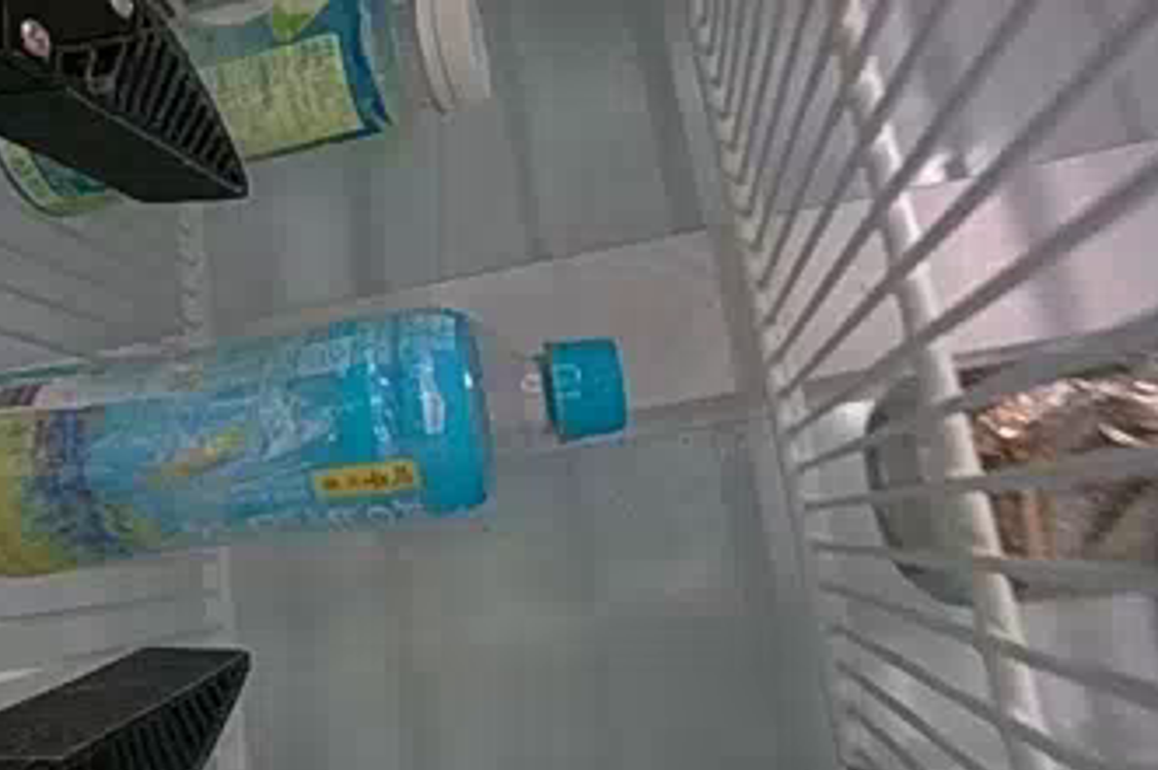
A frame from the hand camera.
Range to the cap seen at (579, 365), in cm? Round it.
22cm.
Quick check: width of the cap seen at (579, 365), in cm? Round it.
2cm.
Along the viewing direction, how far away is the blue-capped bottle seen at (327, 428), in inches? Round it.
8in.
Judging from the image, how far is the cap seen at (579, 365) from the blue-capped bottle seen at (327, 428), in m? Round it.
0.07m.
